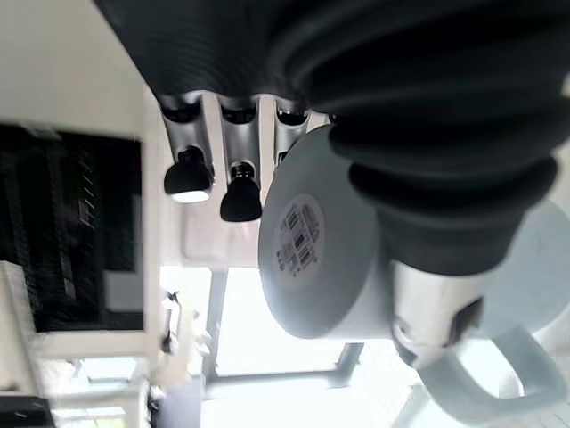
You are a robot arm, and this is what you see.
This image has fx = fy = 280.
In the real scene, the spot at (144, 293) and the spot at (204, 164) are separated by 79.2 centimetres, point to point.
The direct distance between the spot at (412, 327) and the spot at (284, 39) works out to 8.2 centimetres.
The spot at (412, 327) appears at a camera distance of 8.1 centimetres.
Relative to the camera, the spot at (419, 334) sits at a depth of 8.1 centimetres.
The distance between the camera and the spot at (144, 293) comes out to 79.2 centimetres.
The camera depth at the spot at (498, 139) is 5.2 centimetres.
In this photo, of the spot at (284, 39) and the spot at (204, 164), the more distant one is the spot at (204, 164).
The vector from the spot at (352, 212) to the spot at (419, 334) has a length of 4.0 centimetres.
